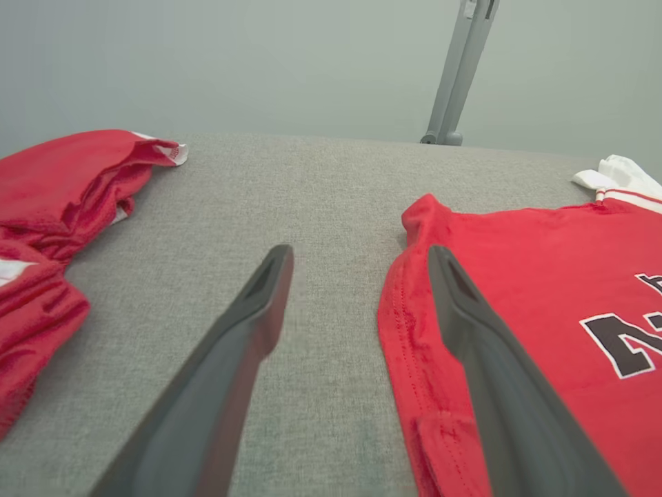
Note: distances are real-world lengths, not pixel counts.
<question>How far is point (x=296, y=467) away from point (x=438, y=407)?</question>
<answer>about 7.7 centimetres</answer>
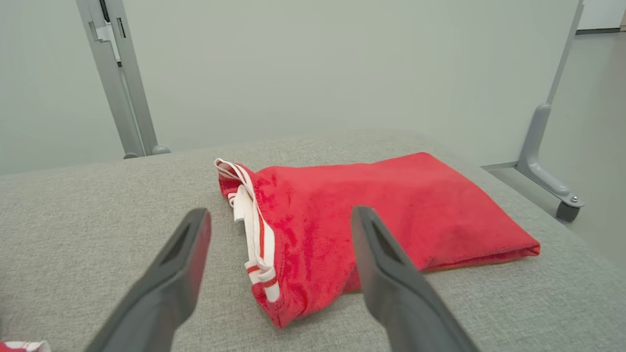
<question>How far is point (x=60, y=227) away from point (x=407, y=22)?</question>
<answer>about 73.2 centimetres</answer>
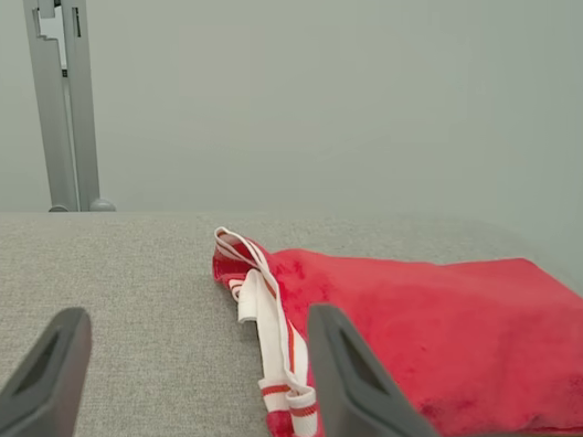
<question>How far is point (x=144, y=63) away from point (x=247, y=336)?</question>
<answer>about 52.6 centimetres</answer>
